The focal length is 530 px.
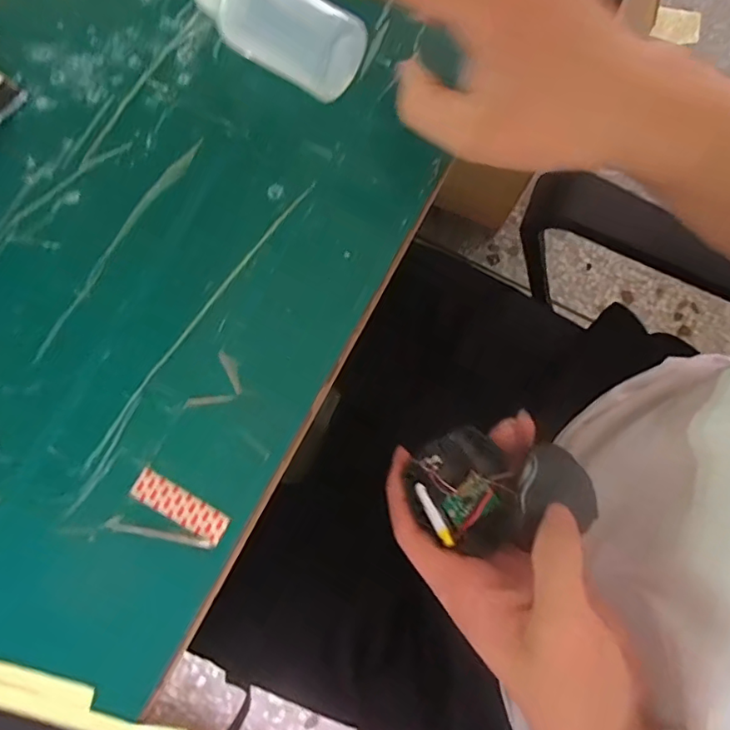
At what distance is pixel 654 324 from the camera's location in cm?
104.9

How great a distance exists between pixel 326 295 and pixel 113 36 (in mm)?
186

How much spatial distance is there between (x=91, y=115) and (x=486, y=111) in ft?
0.652

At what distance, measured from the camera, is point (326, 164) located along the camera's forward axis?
10.36 inches

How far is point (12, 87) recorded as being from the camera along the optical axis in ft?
0.848

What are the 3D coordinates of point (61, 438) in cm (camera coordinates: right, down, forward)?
(-13.4, 3.2, 23.3)

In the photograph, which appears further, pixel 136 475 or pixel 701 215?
pixel 701 215

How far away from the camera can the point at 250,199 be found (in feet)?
0.854

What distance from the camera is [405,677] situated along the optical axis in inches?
16.08

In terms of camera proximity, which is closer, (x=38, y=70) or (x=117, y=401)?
(x=117, y=401)

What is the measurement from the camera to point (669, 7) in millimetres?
1186

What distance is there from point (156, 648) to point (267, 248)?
0.718 ft

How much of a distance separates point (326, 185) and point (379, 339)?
257 mm

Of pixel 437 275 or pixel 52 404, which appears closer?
pixel 52 404

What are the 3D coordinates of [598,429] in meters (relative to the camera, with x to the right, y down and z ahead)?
(0.149, 0.041, 0.344)

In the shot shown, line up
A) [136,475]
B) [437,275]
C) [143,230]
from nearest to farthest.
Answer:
[136,475]
[143,230]
[437,275]

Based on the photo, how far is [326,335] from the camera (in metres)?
0.249

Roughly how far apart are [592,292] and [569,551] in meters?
0.893

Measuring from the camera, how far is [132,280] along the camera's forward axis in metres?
0.252

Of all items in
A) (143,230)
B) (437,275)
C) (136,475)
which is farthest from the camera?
(437,275)

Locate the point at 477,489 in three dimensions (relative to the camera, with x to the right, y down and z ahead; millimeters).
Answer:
(57, 63, 274)

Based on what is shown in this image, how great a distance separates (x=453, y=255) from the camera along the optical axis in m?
0.518

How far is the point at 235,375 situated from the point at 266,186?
97 millimetres
